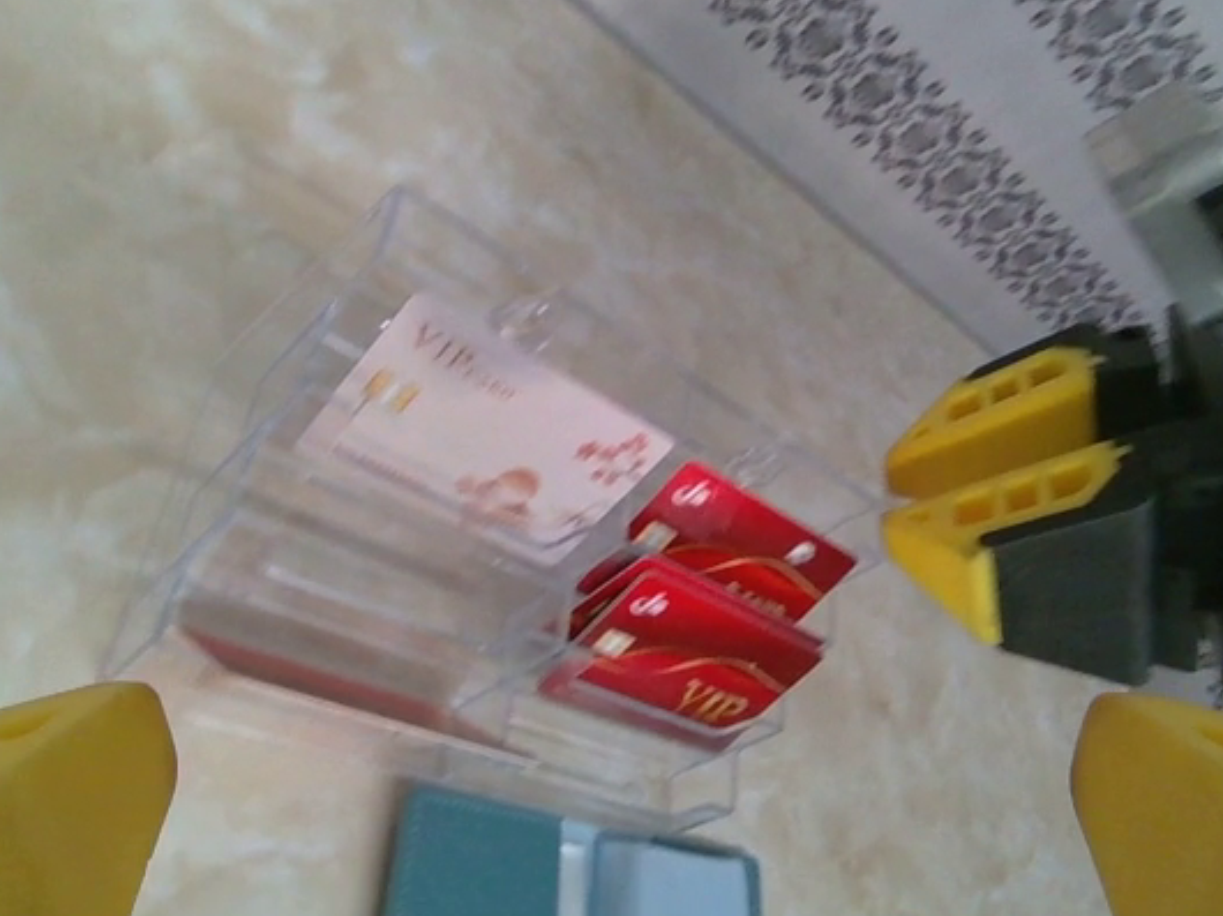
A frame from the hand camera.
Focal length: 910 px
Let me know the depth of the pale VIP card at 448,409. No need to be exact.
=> 24 centimeters, roughly.
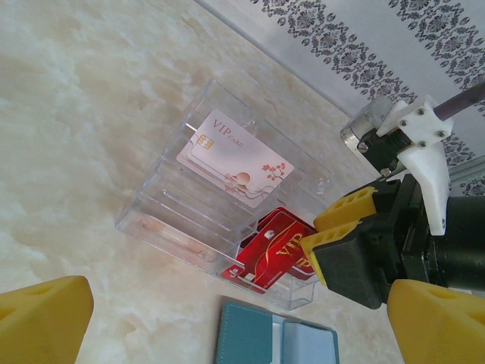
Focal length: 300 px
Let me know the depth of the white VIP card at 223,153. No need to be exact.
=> 24 centimeters, roughly.
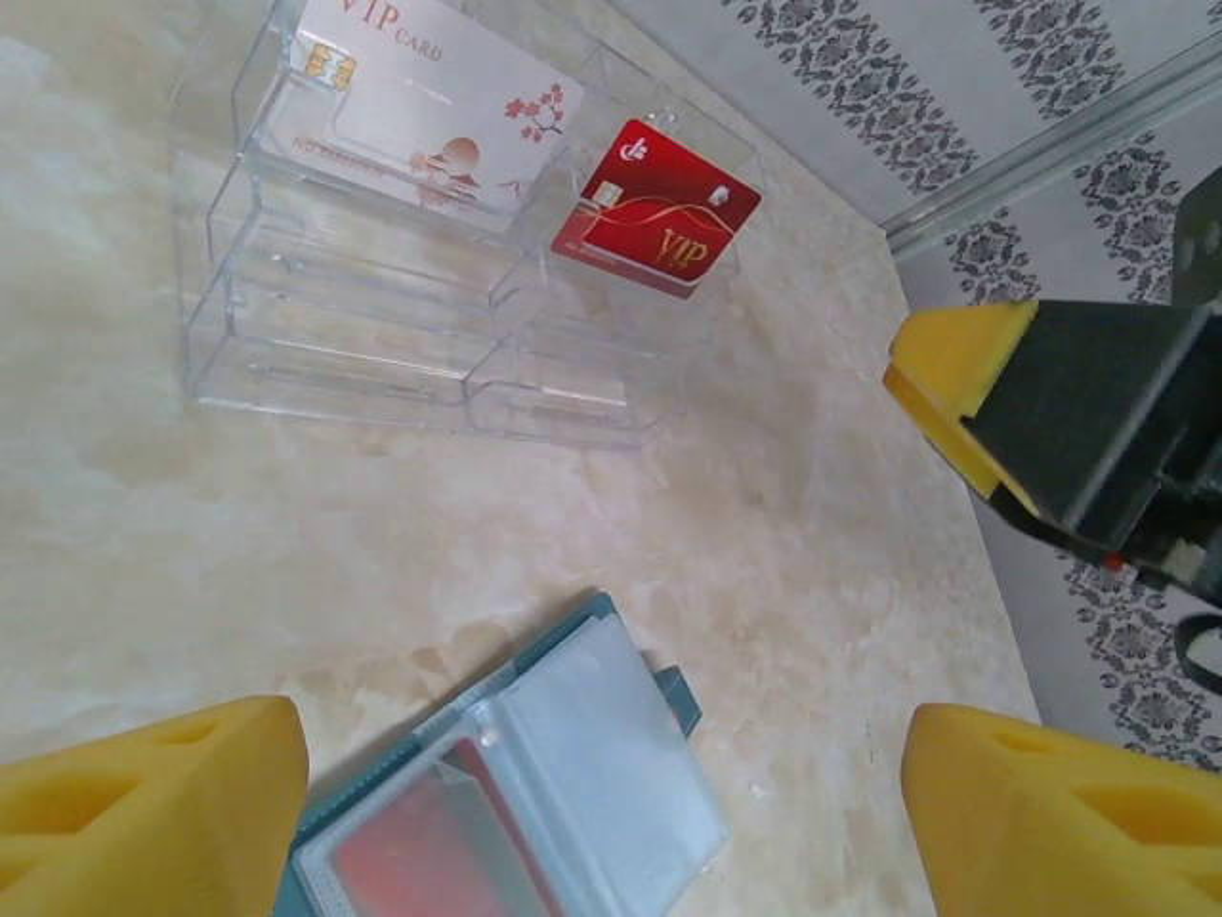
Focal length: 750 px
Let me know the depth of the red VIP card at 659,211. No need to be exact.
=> 29 centimeters, roughly.
